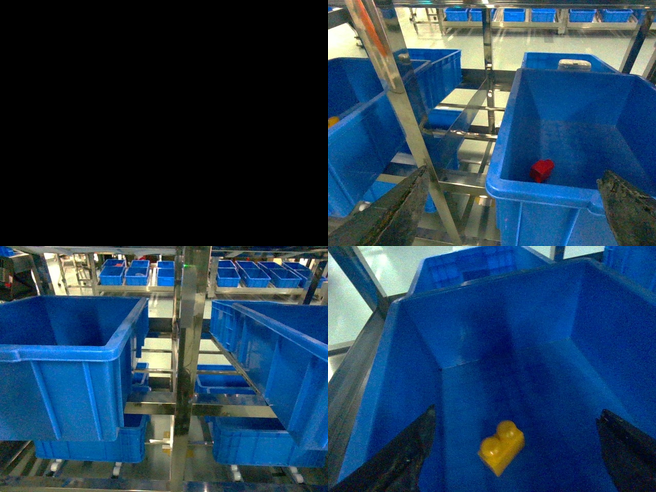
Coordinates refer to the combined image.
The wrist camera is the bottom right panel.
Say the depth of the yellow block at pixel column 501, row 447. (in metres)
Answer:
It's about 0.274 m away.
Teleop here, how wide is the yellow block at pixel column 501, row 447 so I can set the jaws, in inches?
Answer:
Roughly 2.5 in.
